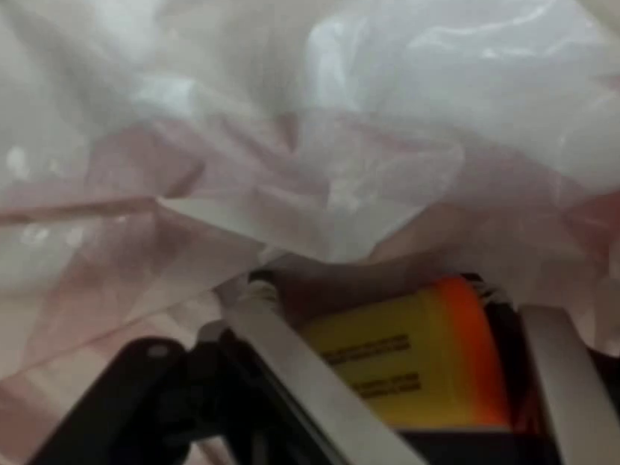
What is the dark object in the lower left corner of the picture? Part of the gripper
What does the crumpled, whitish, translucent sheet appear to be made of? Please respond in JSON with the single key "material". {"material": "plastic"}
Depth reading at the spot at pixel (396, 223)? It's about 148 millimeters away.
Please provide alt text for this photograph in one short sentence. A robotic gripper reaches toward a yellow and orange object beside a crumpled, translucent bag.
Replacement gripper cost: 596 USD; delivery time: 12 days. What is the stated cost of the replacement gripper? 596 USD
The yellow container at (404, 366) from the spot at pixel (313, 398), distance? I'd say 42 millimeters.
